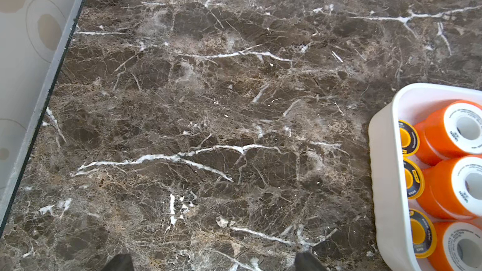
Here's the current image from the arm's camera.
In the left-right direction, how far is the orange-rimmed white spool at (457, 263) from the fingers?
Roughly 30.0 cm to the right for the orange-rimmed white spool at (457, 263).

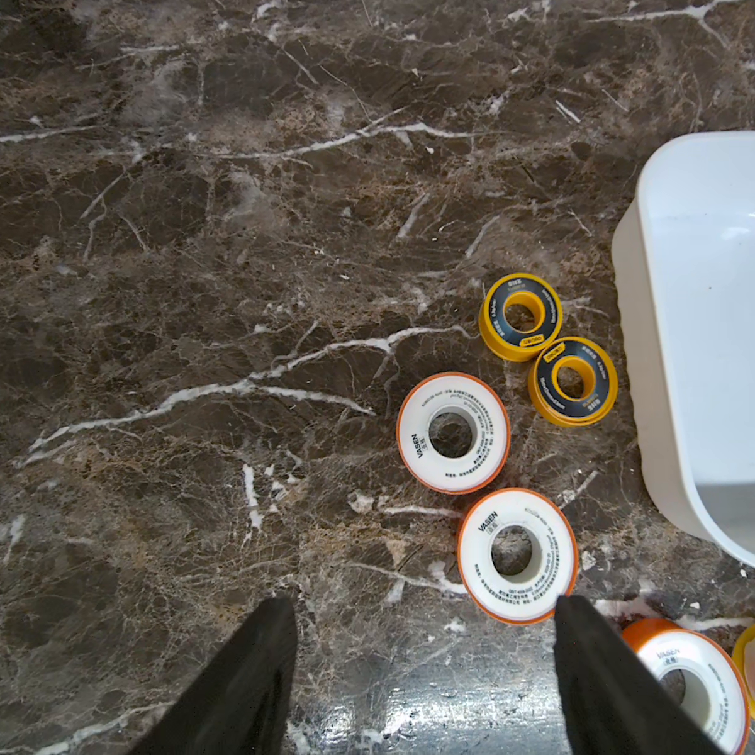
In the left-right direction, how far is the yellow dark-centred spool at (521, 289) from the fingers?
Roughly 6.9 cm to the right for the yellow dark-centred spool at (521, 289).

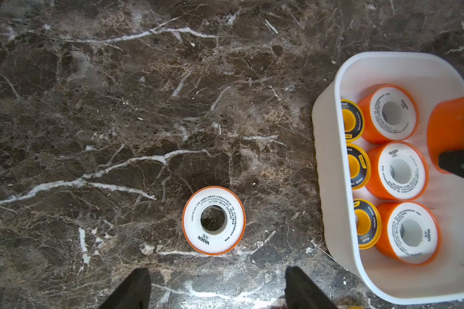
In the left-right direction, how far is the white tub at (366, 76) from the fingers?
Roughly 18.5 cm to the right for the white tub at (366, 76).

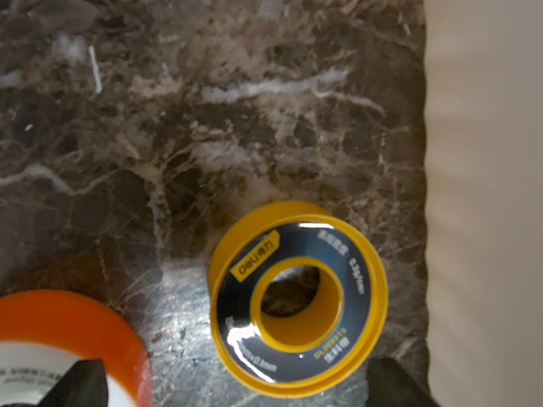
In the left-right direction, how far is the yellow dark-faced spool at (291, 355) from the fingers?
Roughly 1.8 cm to the right for the yellow dark-faced spool at (291, 355).

